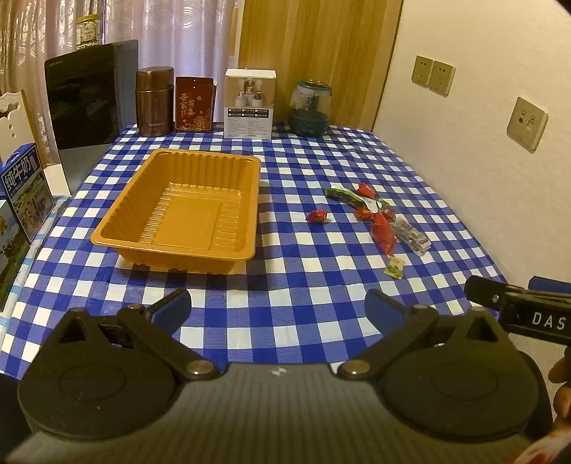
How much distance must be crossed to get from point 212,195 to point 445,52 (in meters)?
0.707

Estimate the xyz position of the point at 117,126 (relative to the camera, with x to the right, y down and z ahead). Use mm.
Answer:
(-579, -359, 790)

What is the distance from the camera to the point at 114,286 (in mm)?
305

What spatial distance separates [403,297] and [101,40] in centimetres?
189.5

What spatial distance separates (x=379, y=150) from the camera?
785 mm

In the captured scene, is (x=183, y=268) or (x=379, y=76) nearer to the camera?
(x=183, y=268)

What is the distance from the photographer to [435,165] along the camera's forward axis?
621 mm

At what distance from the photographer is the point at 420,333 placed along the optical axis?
7.1cm

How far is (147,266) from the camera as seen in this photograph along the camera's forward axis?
34.1 cm

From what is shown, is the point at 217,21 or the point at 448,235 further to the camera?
the point at 217,21

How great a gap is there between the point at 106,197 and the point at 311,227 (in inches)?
15.70

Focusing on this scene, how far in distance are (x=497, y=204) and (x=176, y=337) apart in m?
0.634

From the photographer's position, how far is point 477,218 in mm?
488

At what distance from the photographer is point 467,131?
1.616ft

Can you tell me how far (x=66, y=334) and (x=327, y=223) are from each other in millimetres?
437

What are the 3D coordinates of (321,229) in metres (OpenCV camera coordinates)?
(0.075, 0.006, 0.456)

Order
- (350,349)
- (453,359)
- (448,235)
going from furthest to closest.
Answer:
(448,235), (350,349), (453,359)

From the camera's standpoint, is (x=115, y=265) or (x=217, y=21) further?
(x=217, y=21)

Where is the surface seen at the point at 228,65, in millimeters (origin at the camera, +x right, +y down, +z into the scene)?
(-303, -979, 1392)

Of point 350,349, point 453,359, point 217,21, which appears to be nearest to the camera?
point 453,359

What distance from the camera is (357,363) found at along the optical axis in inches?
2.39

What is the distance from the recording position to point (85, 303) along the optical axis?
0.892 feet

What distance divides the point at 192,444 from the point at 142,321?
5.4cm
